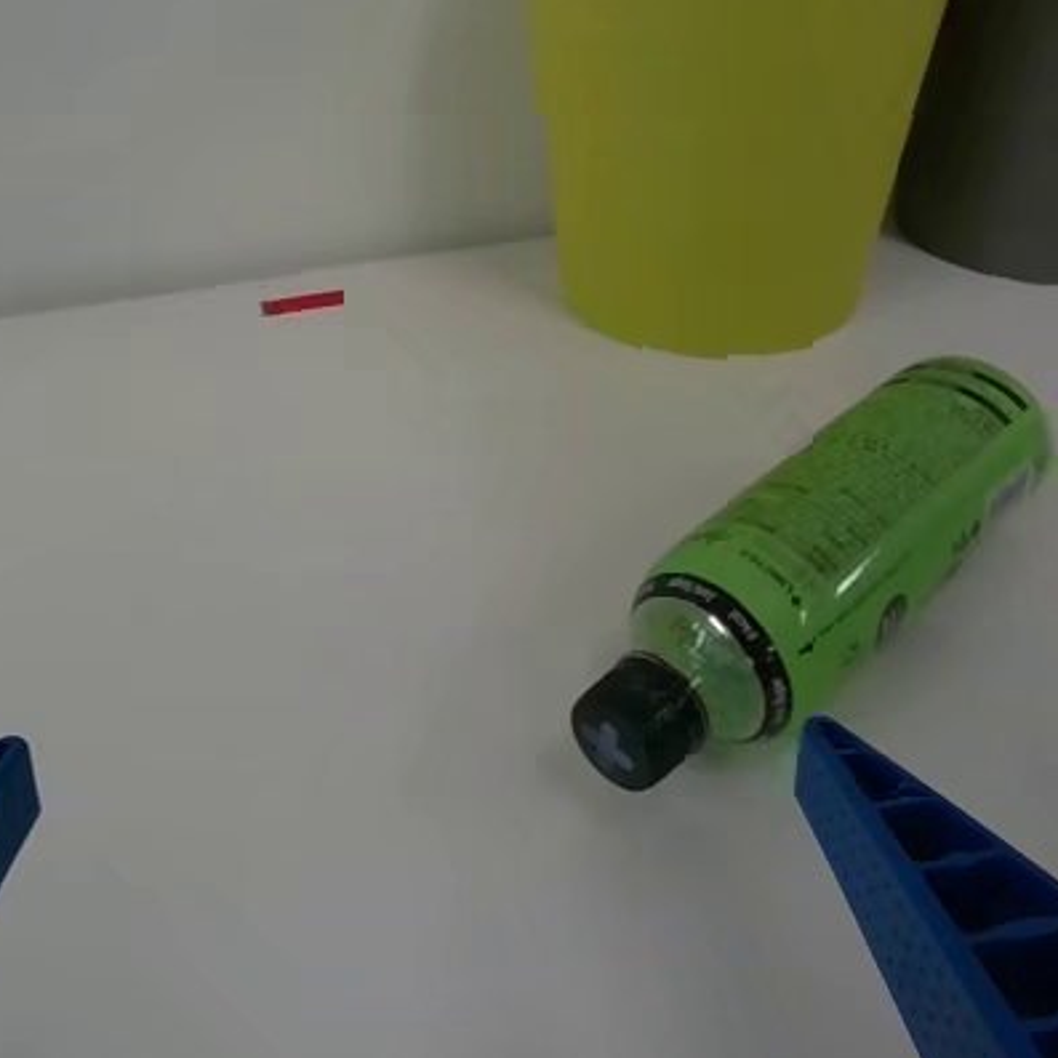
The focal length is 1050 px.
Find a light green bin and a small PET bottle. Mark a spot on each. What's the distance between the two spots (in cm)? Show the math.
Light green bin: pixel (739, 83), depth ≈ 42.1 cm
Small PET bottle: pixel (859, 536), depth ≈ 30.1 cm
Difference in the image plane ≈ 17.4 cm
Depth difference = 42.1 − 30.1 = 12.0 cm
Distance = √(difference in the image plane² + depth difference²) = √(17.4² + 12.0²) = 21.1 cm
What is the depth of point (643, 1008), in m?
0.247
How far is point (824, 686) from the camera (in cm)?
28.6
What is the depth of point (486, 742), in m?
0.319
